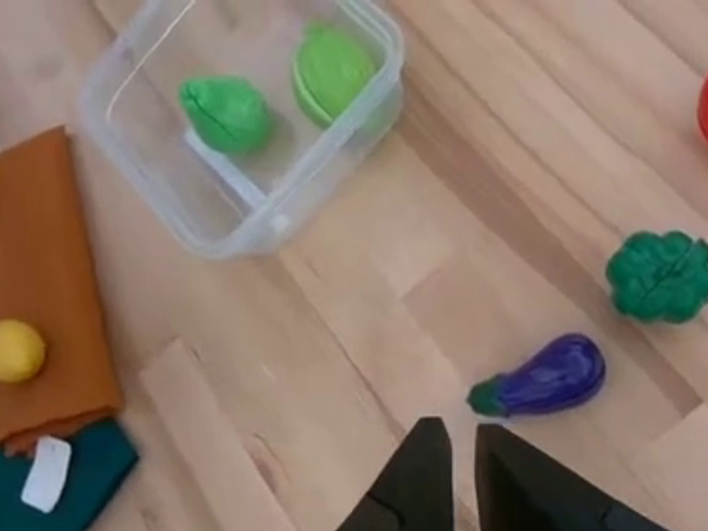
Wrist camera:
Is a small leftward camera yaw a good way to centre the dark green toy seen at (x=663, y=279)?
no

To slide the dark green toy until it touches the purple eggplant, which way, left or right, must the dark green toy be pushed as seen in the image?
left

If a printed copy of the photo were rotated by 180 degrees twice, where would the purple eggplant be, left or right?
right

